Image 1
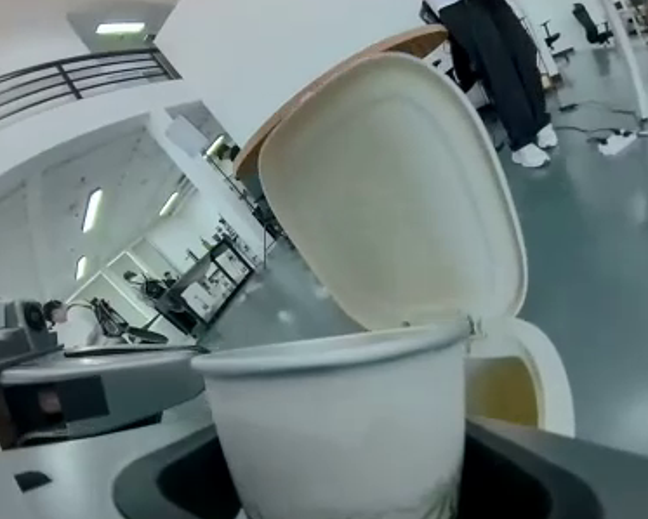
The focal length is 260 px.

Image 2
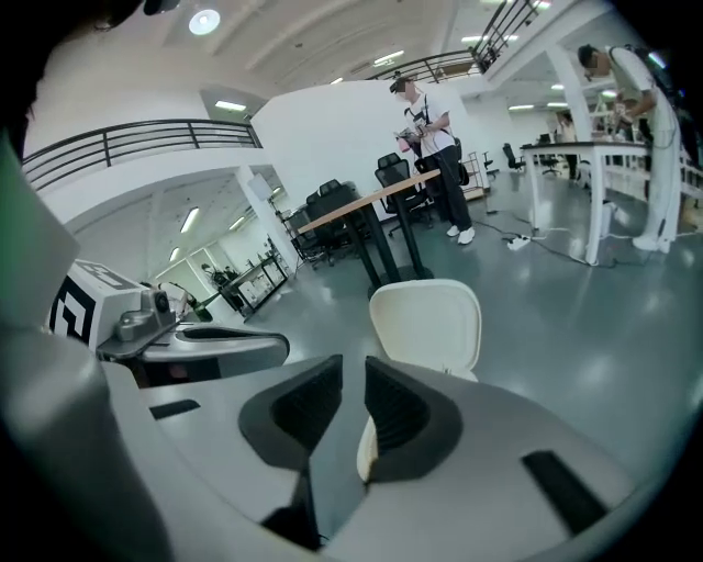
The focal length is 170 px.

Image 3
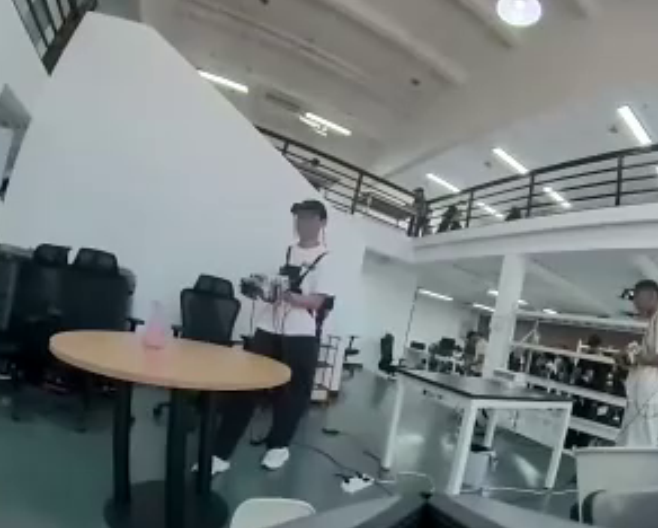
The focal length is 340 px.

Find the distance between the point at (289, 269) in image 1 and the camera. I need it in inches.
Around 90.0 inches.
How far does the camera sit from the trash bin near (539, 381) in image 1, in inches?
It's about 5.5 inches away.
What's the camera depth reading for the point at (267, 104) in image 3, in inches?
It's about 321.1 inches away.
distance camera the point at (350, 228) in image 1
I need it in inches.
Maybe 9.2 inches.
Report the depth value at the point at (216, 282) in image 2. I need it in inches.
About 133.0 inches.
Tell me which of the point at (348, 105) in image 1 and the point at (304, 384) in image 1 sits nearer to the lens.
The point at (304, 384) in image 1, I think.
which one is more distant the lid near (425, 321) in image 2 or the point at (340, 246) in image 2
It would be the point at (340, 246) in image 2.
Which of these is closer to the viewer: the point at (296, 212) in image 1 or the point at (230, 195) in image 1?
The point at (296, 212) in image 1 is nearer.
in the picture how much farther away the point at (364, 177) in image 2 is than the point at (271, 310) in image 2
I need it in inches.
22.1 inches behind.
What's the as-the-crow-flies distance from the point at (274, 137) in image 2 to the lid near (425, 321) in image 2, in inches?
Looks like 170.6 inches.
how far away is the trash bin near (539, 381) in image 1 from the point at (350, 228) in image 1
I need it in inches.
Best guess: 7.7 inches.
